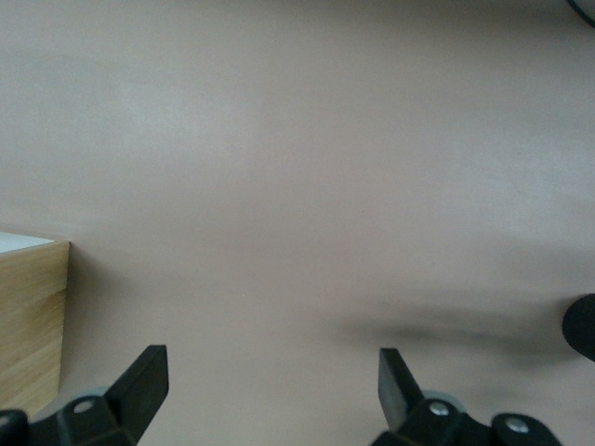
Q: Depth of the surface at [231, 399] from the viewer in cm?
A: 56.8
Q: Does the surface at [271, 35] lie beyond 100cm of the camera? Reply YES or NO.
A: NO
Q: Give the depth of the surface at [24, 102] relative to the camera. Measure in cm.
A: 53.1
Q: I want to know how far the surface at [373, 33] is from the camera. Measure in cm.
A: 50.3
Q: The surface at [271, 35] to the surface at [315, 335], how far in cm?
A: 44.6
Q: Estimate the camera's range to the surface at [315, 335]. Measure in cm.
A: 55.2
